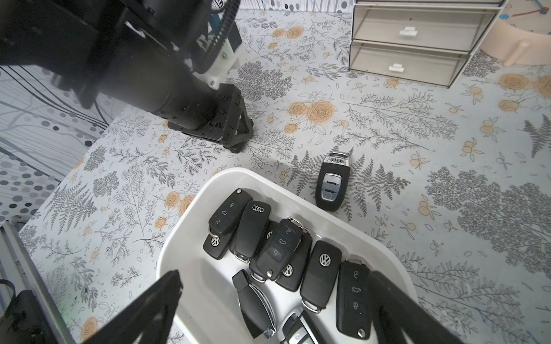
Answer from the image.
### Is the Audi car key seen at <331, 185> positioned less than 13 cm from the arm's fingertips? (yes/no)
No

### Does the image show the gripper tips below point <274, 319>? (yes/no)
No

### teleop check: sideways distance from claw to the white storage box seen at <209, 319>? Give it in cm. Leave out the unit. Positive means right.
-7.0

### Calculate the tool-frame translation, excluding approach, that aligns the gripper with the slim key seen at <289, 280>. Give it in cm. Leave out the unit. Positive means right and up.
(+1.9, -11.7)

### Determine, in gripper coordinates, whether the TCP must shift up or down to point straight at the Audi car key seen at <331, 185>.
down

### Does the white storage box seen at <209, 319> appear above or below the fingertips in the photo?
Below

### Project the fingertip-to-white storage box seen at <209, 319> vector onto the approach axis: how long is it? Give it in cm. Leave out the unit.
5.9

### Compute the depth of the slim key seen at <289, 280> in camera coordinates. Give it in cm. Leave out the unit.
22.4

